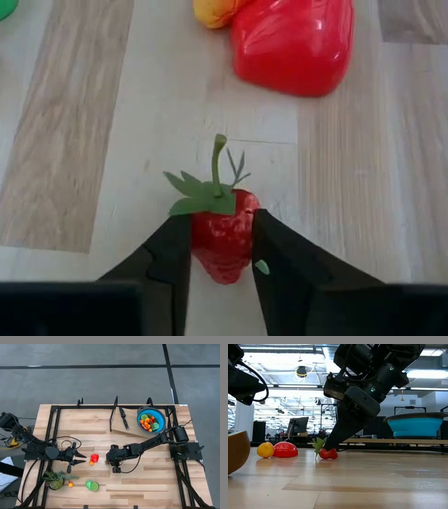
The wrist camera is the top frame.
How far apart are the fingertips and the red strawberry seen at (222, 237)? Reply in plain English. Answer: The distance separating the red strawberry seen at (222, 237) from the fingertips is 1.1 centimetres.
